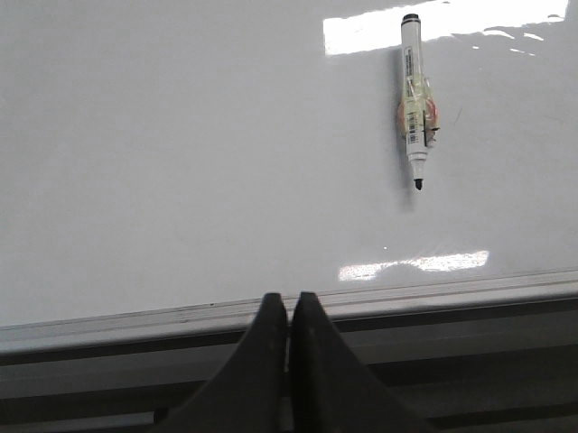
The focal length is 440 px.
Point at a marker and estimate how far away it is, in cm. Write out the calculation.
Pixel: (420, 113)
Edges: (401, 103), (432, 100)
Size in the image = sqrt((432 - 401)^2 + (103 - 100)^2) = 31 px
Physical size: about 2.4 cm
Distance from the camera = focal length * physical size / size in the image = 440 * 2.4 / 31 = 34.1 cm
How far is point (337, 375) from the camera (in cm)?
7.6
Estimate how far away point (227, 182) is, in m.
0.349
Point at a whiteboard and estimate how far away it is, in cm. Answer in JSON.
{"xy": [201, 151], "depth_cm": 35.6}
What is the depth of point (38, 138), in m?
0.363
